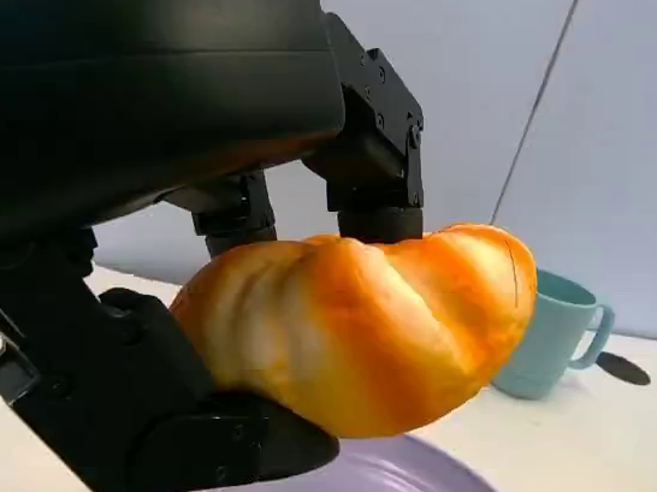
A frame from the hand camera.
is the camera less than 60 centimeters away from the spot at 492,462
yes

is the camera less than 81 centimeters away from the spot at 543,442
yes

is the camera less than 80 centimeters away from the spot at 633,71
yes

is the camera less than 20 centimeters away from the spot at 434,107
no

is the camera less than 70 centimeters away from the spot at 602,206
yes

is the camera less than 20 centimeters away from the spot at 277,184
no

